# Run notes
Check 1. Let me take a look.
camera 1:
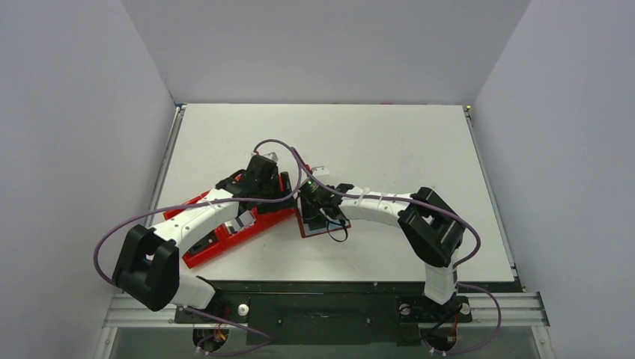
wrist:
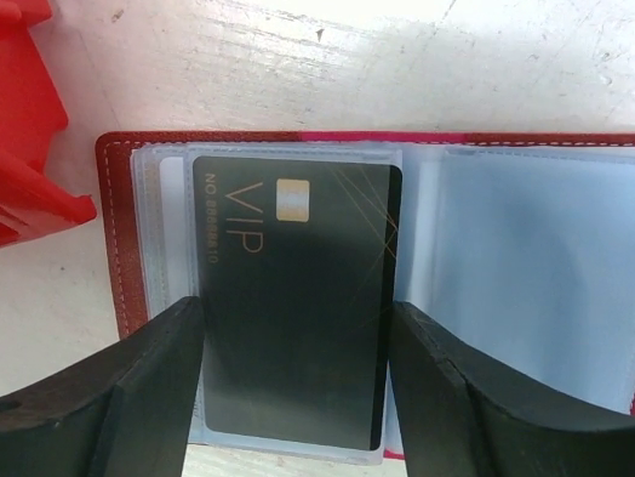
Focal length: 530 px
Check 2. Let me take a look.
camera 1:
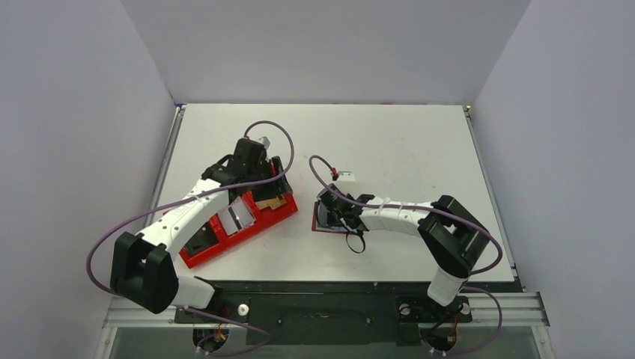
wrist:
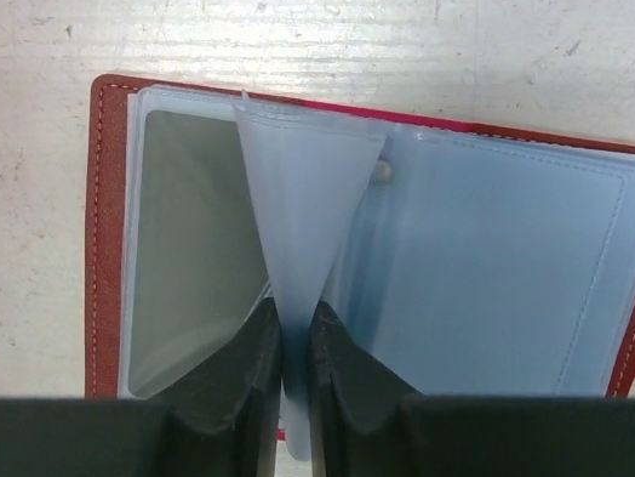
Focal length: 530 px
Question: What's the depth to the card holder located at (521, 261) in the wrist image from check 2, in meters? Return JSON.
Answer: {"result_m": 0.131}

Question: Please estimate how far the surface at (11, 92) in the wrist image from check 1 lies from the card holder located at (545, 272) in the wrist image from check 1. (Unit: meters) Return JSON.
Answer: {"result_m": 0.141}

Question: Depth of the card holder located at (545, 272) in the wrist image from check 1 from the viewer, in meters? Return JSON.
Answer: {"result_m": 0.139}

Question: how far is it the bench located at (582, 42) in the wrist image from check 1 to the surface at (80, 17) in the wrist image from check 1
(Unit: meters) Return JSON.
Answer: {"result_m": 0.131}

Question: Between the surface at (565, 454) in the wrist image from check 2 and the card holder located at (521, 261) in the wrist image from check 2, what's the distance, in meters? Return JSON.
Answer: {"result_m": 0.106}

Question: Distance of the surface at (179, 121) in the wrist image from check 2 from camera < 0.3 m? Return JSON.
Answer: {"result": true}

